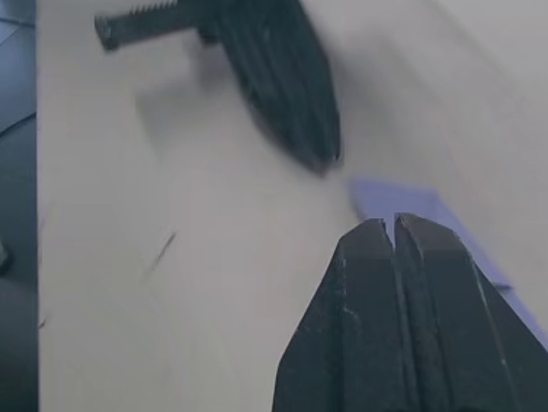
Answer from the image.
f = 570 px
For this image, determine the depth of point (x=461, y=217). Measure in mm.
It's 211 millimeters away.
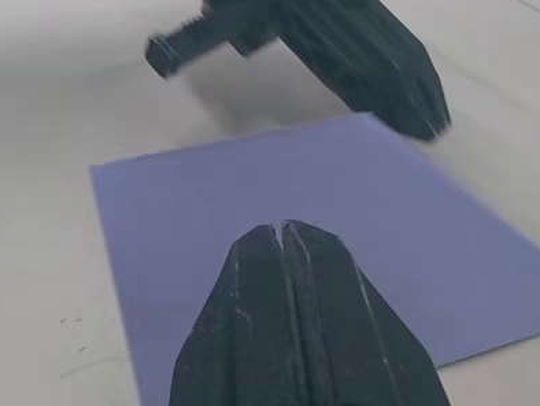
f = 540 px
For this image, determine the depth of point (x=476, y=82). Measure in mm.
It's 271 millimeters away.
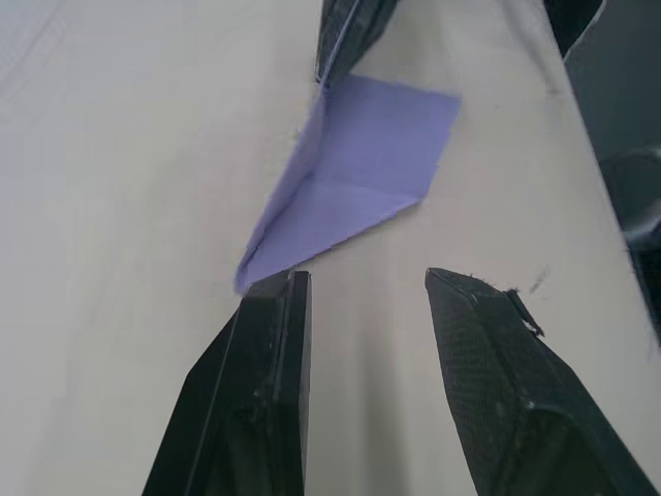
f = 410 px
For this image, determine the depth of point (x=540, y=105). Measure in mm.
It's 247 millimeters away.
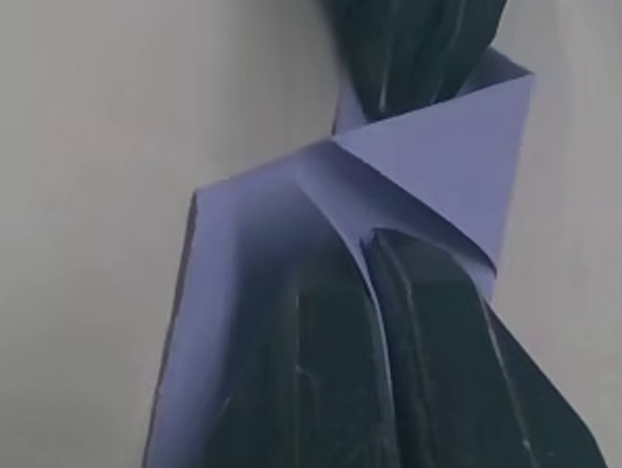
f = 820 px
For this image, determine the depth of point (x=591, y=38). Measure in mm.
It's 196 millimeters away.
